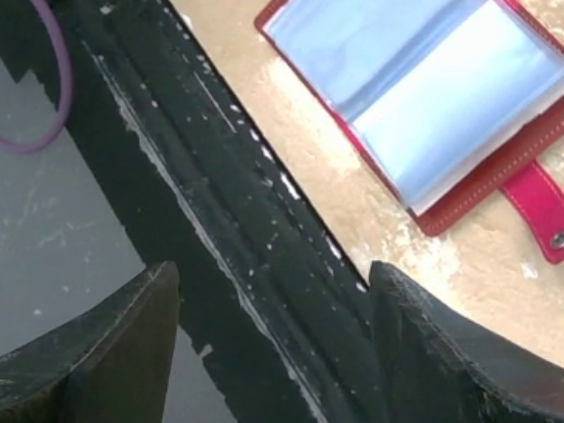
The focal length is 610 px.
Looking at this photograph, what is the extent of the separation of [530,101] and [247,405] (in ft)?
0.73

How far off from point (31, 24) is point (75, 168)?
0.11 meters

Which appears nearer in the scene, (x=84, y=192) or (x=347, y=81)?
(x=347, y=81)

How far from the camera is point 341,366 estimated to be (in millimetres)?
331

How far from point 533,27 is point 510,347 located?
0.740 ft

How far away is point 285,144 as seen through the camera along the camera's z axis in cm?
34.5

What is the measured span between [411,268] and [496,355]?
0.23 meters

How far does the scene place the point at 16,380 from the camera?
76 mm

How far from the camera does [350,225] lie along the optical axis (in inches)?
12.97

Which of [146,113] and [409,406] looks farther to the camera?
[146,113]

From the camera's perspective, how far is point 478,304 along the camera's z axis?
30.1 centimetres

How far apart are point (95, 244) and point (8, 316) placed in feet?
0.33

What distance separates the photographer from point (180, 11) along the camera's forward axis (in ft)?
1.23

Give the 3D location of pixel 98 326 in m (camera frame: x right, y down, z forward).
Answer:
(-0.030, 0.019, 0.099)

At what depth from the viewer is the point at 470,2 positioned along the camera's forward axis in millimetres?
287

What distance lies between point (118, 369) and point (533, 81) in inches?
9.11

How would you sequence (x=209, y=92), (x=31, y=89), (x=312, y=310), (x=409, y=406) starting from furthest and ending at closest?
1. (x=31, y=89)
2. (x=209, y=92)
3. (x=312, y=310)
4. (x=409, y=406)

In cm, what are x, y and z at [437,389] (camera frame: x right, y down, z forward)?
(2.3, 2.6, 8.9)

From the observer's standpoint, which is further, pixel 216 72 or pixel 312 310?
pixel 216 72

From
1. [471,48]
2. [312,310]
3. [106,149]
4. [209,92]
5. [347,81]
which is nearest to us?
[471,48]

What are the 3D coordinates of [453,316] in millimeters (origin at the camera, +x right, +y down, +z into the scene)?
(30, 18, 108)

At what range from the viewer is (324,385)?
0.34 m

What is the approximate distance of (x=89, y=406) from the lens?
0.264ft
